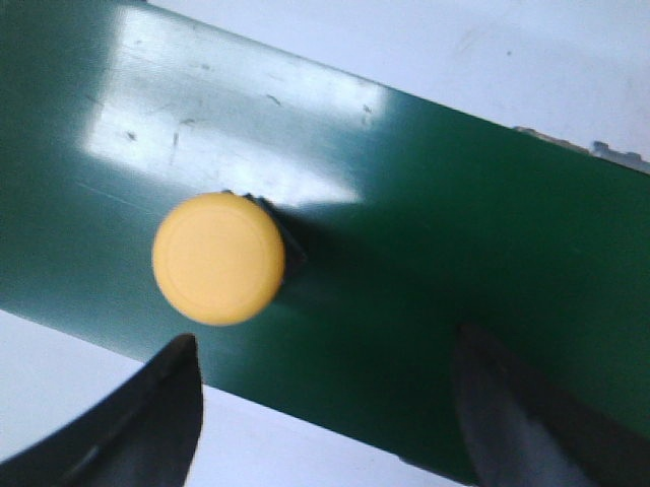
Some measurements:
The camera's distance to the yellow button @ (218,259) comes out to fourteen centimetres.
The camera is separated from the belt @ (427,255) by twenty-one centimetres.
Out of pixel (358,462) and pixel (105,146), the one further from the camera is pixel (358,462).
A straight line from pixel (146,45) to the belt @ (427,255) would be fifteen centimetres long.
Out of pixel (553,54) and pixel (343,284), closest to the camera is pixel (343,284).
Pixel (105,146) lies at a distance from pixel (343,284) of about twelve centimetres.
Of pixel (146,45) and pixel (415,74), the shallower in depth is pixel (146,45).
